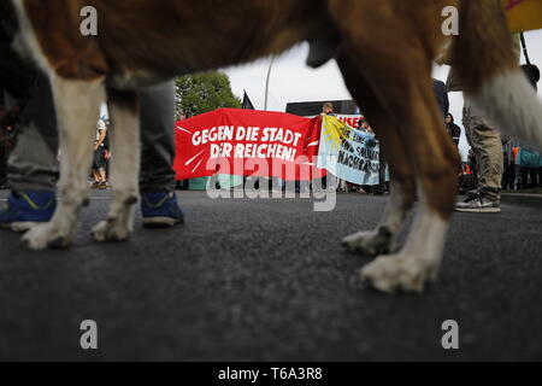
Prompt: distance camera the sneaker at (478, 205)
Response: ~322.7cm

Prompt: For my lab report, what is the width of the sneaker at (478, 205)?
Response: ~10.4cm

